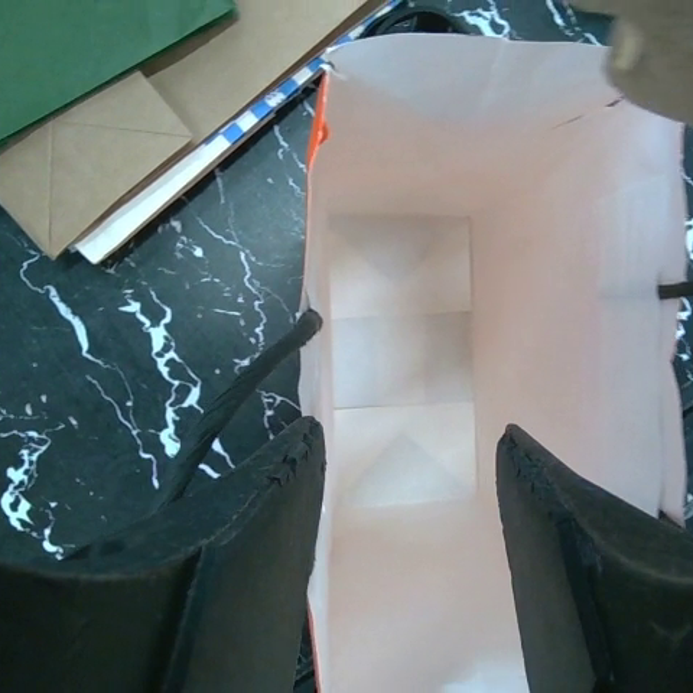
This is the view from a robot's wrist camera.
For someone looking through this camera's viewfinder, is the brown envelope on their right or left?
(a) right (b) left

(b) left

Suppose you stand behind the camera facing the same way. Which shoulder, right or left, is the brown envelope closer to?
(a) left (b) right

(a) left

